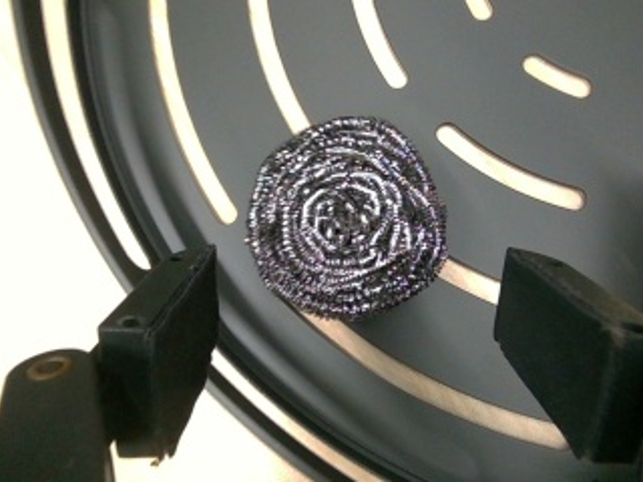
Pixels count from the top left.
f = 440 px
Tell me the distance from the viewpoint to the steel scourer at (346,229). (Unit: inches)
4.7 inches
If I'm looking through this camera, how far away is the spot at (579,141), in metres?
0.157 metres
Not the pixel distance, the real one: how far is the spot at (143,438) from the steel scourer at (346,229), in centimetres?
7.0 centimetres
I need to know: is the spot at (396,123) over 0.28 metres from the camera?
nope
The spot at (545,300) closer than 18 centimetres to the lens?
yep
